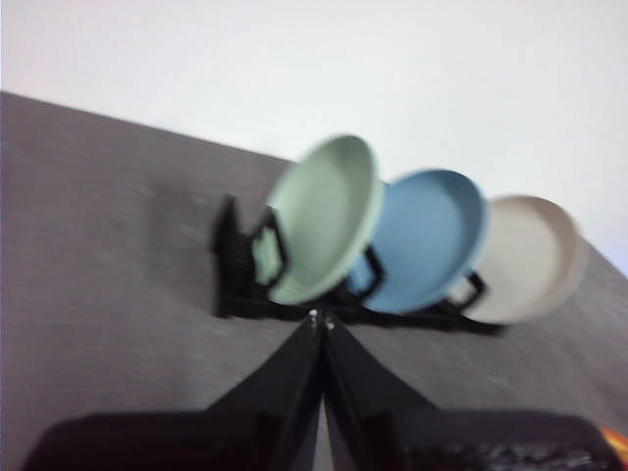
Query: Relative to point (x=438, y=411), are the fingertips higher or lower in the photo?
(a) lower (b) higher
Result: b
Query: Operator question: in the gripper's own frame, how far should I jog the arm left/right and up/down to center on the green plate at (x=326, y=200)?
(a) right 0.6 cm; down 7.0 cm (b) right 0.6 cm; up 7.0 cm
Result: a
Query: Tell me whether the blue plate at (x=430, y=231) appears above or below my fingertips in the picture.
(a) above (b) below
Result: a
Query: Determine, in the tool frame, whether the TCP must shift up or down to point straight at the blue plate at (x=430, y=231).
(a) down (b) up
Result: a
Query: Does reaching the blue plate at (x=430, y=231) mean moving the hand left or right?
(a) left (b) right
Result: b
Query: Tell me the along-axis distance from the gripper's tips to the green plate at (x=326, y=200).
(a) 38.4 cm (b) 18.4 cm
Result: a
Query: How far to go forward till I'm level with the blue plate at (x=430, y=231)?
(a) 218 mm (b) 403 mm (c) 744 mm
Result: b
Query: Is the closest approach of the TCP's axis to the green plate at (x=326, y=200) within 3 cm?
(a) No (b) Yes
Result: a
